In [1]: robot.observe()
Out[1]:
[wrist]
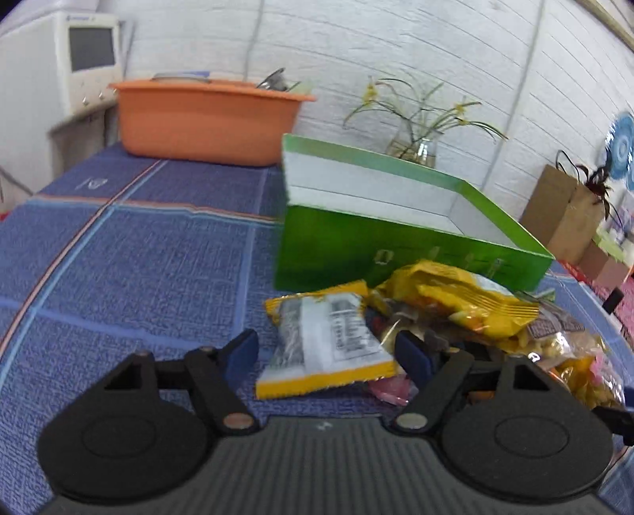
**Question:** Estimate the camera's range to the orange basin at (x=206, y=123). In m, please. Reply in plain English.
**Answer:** I'd say 0.332 metres.

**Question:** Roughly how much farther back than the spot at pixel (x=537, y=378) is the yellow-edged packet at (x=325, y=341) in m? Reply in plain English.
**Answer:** It's 0.069 metres farther away.

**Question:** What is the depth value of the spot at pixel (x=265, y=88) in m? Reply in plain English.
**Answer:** The spot at pixel (x=265, y=88) sits about 0.345 metres away.

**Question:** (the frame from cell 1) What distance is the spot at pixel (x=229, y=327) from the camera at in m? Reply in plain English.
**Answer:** Maybe 0.171 metres.

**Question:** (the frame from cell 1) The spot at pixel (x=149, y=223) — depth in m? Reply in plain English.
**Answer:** It's about 0.232 metres away.

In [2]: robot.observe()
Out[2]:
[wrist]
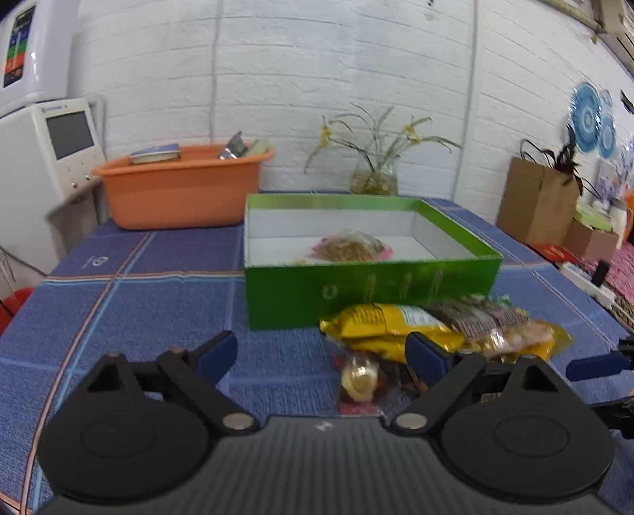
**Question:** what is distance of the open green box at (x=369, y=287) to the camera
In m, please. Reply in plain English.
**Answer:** Depth: 0.262 metres.

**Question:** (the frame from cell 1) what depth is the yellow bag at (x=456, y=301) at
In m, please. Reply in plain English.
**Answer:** I'd say 0.134 metres.

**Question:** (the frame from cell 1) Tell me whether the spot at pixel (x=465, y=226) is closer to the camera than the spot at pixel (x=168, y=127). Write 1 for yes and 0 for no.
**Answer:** 0

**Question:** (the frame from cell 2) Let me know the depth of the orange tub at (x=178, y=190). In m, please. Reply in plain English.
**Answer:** The camera is 0.395 metres from the orange tub at (x=178, y=190).

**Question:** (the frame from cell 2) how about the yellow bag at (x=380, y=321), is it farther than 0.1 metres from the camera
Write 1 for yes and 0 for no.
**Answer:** 1

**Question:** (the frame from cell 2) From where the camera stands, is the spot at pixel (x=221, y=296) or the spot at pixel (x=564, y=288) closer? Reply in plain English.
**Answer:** The spot at pixel (x=221, y=296), by the look of it.

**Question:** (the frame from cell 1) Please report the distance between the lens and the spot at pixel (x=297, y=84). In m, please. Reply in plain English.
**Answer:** I'd say 0.361 metres.

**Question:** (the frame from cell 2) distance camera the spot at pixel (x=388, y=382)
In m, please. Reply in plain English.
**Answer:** 0.202 metres.

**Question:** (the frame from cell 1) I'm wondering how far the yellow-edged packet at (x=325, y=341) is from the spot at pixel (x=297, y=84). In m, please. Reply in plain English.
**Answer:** roughly 0.369 metres

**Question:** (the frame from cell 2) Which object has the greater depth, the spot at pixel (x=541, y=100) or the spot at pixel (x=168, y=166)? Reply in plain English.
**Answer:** My answer is the spot at pixel (x=541, y=100).

